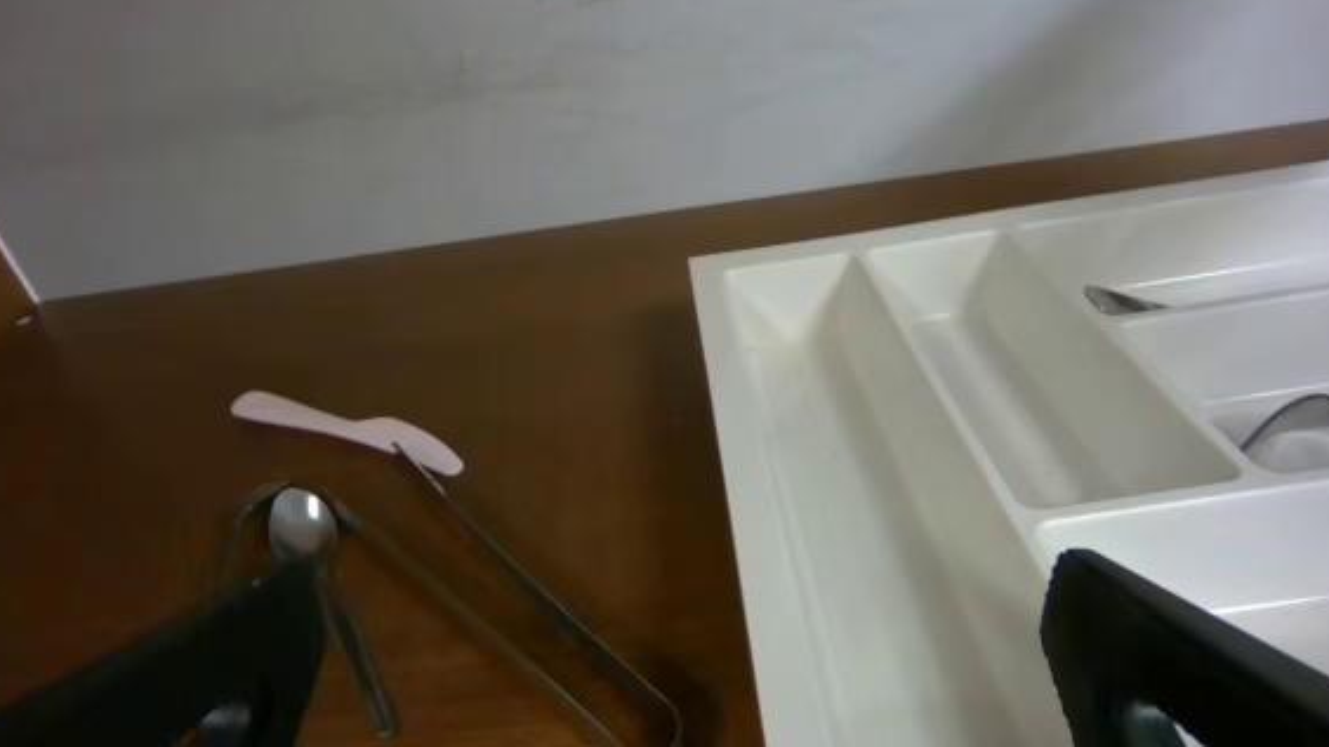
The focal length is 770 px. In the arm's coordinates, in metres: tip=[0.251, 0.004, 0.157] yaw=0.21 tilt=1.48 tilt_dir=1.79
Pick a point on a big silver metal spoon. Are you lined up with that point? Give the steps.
Big silver metal spoon: pixel (300, 521)
Where the gripper would land if it went straight down: below the image
Gap right in the image ≈ -0.195 m
Gap up in the image ≈ 0.183 m
Image right, in the arm's axes = (cos(yaw), sin(yaw)) = (cos(0.21), sin(0.21)) = (0.978, 0.208)
Image up, in the arm's axes = (-sin(yaw), cos(yaw)) = (-0.208, 0.978)
Move = gap right × image right + gap up × image up = -0.195 × (0.978, 0.208) + 0.183 × (-0.208, 0.978) = (-0.229, 0.138) m
Target = tip + move = (0.251, 0.004) + (-0.229, 0.138) = (0.022, 0.142) m
Length of the move = √((-0.229)² + 0.138²) = 0.267 m
Lined up (within 0.02 m)? 0.267 ≥ 0.02, so no
